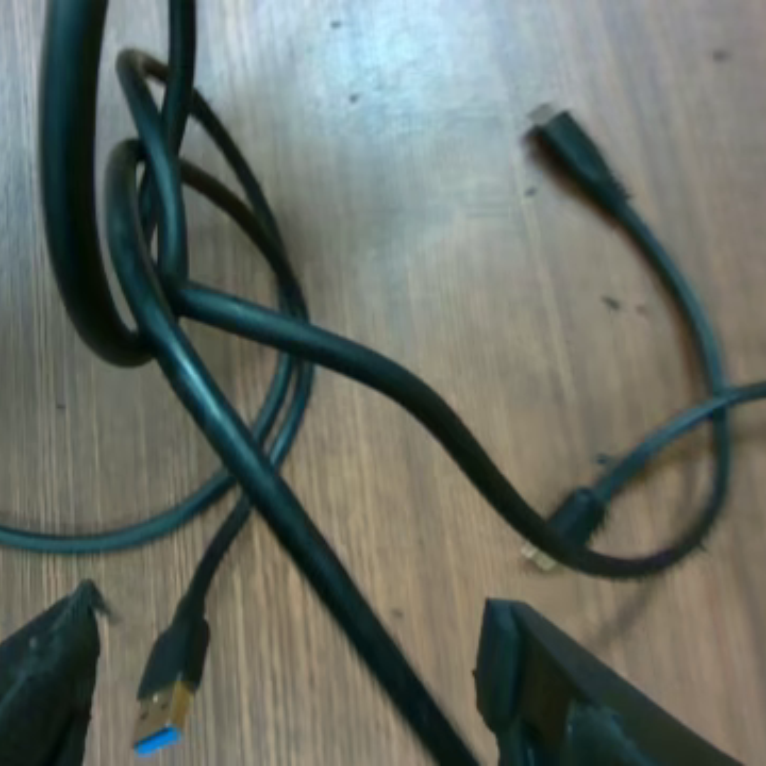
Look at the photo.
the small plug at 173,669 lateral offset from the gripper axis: Left: 0.04 meters
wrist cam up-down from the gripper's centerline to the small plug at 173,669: Down: 0.09 meters
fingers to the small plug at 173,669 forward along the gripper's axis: 0.07 meters
